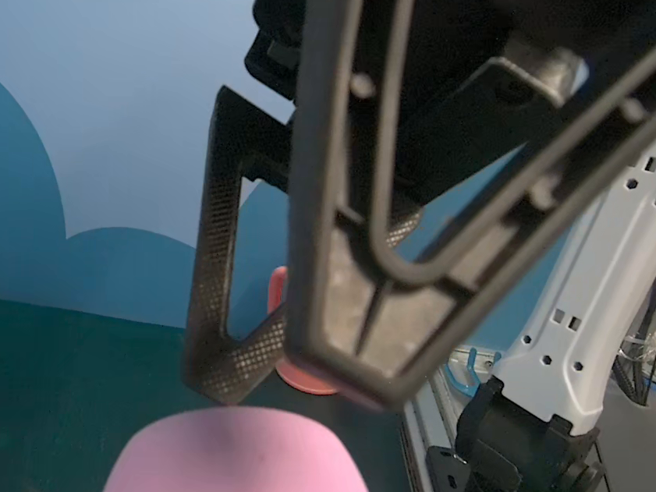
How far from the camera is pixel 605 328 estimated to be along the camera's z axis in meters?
0.385

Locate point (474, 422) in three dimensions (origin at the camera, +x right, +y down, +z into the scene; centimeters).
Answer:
(10.4, 12.4, 42.7)

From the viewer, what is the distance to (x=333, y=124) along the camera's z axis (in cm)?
6.8

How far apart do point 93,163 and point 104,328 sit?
0.638 ft

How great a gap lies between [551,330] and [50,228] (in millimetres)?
572

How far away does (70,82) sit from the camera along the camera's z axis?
22.50 inches

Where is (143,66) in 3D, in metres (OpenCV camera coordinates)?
(-0.217, -0.194, 0.575)

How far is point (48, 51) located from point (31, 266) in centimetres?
27.2

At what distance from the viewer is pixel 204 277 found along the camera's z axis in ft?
0.467

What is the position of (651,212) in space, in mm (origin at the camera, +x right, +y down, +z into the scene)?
(190, -20, 366)

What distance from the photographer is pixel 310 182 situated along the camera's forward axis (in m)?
0.070

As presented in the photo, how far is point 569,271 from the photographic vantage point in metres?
0.392

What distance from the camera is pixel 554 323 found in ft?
1.304

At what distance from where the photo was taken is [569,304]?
392 millimetres

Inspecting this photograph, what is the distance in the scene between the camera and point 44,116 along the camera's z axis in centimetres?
58.3
